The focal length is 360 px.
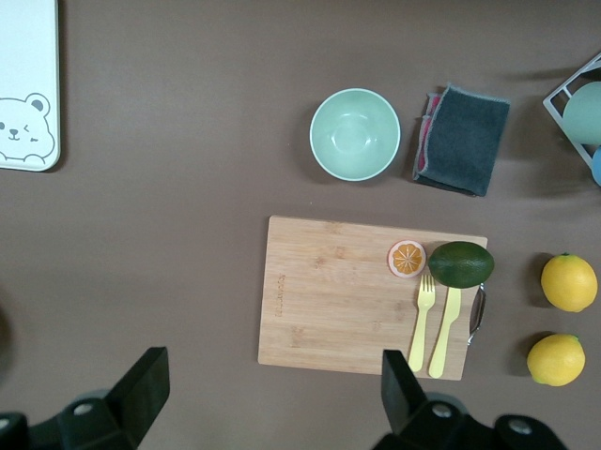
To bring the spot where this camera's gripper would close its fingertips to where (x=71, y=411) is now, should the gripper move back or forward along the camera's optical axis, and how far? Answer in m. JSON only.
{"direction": "back", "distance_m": 0.060}

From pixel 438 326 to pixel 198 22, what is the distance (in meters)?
0.57

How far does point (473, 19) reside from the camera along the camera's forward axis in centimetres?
50.5

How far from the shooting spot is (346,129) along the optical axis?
515 millimetres

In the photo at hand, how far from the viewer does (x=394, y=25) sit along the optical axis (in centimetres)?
50.7

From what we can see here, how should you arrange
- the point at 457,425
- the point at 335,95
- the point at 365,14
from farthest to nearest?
the point at 365,14 → the point at 335,95 → the point at 457,425

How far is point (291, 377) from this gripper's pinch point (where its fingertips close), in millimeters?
469

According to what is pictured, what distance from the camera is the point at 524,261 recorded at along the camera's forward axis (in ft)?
1.84

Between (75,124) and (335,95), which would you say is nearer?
(335,95)

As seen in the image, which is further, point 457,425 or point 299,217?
point 299,217

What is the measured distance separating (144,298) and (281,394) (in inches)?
10.70

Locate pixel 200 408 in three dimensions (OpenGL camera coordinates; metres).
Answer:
(-0.171, -0.305, -0.604)

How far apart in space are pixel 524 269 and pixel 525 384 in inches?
7.82

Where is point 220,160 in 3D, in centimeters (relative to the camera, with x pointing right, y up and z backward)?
(-12.2, 9.8, -53.8)

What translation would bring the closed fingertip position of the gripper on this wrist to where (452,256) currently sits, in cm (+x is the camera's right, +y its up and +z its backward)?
(21.4, 1.9, -33.0)

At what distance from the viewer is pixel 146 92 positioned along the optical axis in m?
0.52

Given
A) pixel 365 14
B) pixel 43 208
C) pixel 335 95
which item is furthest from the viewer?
pixel 43 208

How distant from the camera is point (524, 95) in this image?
1.710 ft

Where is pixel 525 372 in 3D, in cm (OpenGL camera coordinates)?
(36.5, -24.0, -59.1)

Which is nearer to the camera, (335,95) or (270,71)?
(335,95)

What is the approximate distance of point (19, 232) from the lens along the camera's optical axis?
0.56 meters

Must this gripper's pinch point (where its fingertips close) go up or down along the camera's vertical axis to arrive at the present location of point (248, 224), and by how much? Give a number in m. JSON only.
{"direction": "up", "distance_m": 0.063}

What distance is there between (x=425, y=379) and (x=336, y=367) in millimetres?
150

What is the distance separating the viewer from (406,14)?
1.657 ft

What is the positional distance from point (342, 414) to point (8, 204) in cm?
62.4

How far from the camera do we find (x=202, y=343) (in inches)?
23.02

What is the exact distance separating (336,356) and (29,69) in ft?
2.04
